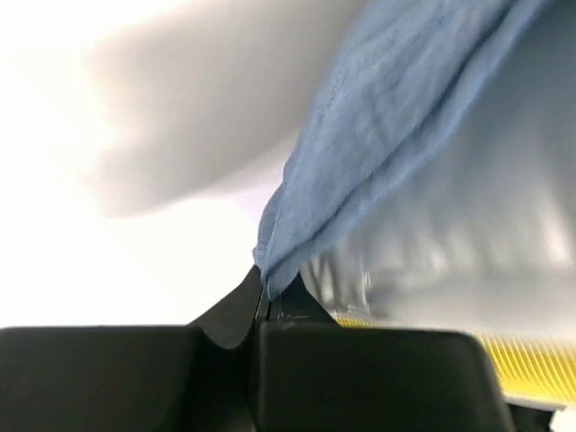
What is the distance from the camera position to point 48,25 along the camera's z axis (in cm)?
17.9

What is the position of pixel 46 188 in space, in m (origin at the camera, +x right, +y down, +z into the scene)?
(-0.125, -0.014, 0.191)

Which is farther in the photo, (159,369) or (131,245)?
(131,245)

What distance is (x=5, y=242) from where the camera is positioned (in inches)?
7.22

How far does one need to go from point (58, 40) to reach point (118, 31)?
30 mm

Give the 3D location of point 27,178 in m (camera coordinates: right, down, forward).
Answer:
(-0.130, -0.019, 0.185)

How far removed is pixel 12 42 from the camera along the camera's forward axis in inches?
6.77

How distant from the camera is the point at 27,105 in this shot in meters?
0.179

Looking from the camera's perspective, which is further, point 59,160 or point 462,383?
point 59,160

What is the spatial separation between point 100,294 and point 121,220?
4.5 cm

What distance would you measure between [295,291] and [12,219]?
0.163 metres

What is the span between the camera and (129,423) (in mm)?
29

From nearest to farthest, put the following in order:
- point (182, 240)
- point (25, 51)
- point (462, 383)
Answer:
point (462, 383) → point (25, 51) → point (182, 240)

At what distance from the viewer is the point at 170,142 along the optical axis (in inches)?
8.97

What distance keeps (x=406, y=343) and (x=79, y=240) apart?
0.701 ft

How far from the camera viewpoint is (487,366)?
3.2 cm

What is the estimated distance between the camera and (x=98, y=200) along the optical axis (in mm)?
207
